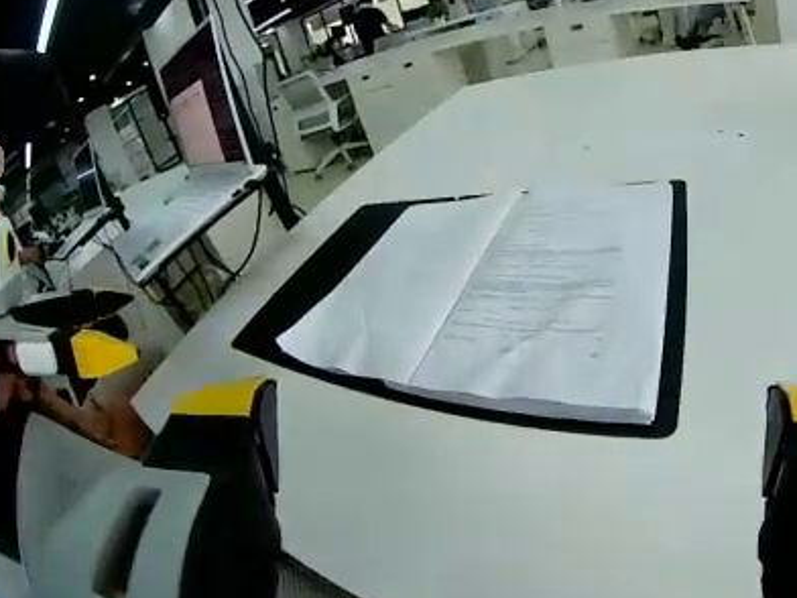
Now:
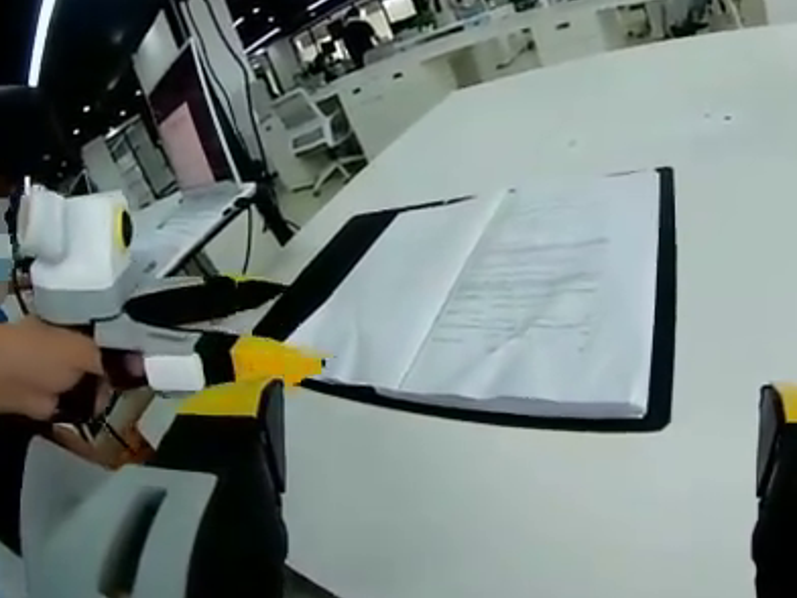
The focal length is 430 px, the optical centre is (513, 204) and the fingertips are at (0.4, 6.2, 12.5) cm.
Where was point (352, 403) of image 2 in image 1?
[360, 395]
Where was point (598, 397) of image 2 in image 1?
[609, 402]
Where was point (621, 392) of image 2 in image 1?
[631, 398]
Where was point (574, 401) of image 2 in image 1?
[585, 405]
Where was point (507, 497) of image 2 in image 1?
[516, 495]
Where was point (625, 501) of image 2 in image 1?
[632, 502]
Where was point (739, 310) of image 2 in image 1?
[746, 324]
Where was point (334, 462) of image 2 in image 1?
[339, 455]
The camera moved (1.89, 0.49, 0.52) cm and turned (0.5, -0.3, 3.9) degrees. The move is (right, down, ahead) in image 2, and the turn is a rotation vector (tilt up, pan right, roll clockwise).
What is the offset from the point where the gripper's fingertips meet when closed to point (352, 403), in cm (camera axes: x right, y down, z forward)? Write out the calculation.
Match in image 1: (360, 395)
Lens distortion: too large to triangulate
Depth: about 31.6 cm
Right of the camera: about -13.6 cm
Down from the camera: about 16.7 cm
From the fingertips = (right, down, depth) - fingertips = (-13.6, 16.7, 31.6) - (0.4, 6.2, 12.5) = (-14.0, 10.5, 19.1) cm
Is that point where the fingertips would close? no
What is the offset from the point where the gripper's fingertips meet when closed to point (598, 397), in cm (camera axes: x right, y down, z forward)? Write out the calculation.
Match in image 1: (609, 402)
Lens distortion: too large to triangulate
Depth: about 24.0 cm
Right of the camera: about 5.2 cm
Down from the camera: about 11.8 cm
From the fingertips = (right, down, depth) - fingertips = (5.2, 11.8, 24.0) - (0.4, 6.2, 12.5) = (4.8, 5.6, 11.5) cm
Is that point where the fingertips would close? no
